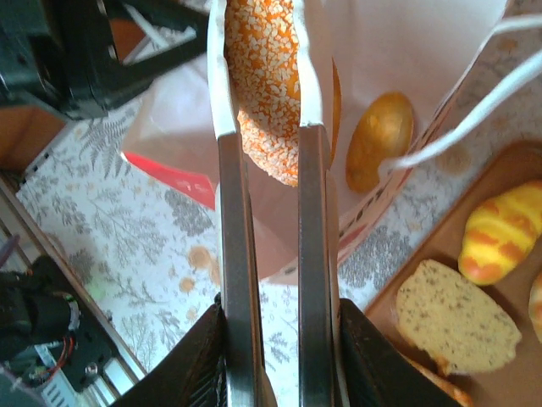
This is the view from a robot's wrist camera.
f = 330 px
- the spot at [185, 316] distance from lens (inches): 16.4
- 3D distance between the spot at [112, 90] and the spot at [504, 368] (inches): 15.7
- the spot at [13, 210] distance to camera (inches): 21.2
- deeper of the spot at [498, 304] and the spot at [203, 66]: spot at [498, 304]
- depth reading for the spot at [504, 368] (inches): 12.3
- camera depth of the spot at [377, 276] (inches): 14.5
- the spot at [112, 90] distance to camera (inches): 6.3
